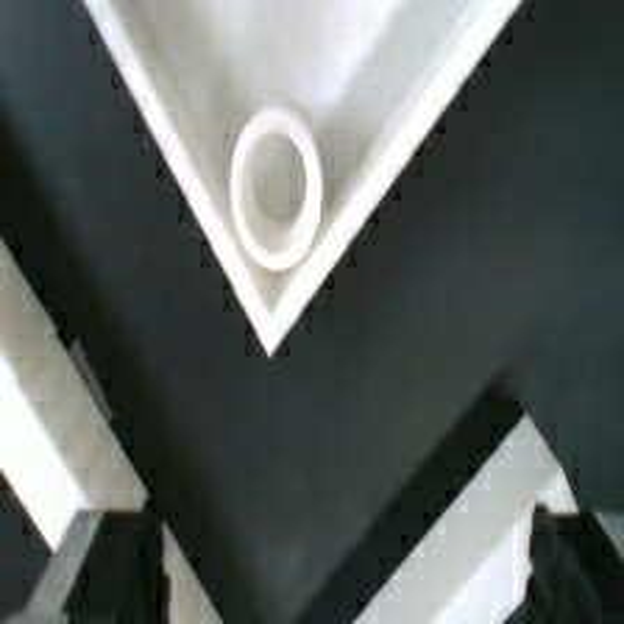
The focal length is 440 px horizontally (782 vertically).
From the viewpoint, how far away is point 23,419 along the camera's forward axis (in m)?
0.17

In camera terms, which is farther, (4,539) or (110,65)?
(4,539)

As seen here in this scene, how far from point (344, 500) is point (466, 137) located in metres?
0.11

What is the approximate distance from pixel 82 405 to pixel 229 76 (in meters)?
0.10

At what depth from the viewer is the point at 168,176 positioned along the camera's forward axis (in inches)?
7.18

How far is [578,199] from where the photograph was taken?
0.630 ft

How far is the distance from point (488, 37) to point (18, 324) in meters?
0.19

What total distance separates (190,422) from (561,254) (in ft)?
0.56

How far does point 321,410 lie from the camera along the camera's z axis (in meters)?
0.20

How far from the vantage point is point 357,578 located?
218mm

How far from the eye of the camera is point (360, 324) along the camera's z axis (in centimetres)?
19.6

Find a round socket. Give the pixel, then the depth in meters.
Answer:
(274,182), 0.183 meters

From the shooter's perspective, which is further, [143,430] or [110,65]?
[143,430]

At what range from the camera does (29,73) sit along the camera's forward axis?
0.17 metres

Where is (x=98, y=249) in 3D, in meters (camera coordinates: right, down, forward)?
(-0.092, -0.014, 0.186)

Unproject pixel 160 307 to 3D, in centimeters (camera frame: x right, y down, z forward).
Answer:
(-6.8, 0.0, 19.1)

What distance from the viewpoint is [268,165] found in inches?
7.17

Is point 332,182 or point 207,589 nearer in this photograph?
point 332,182
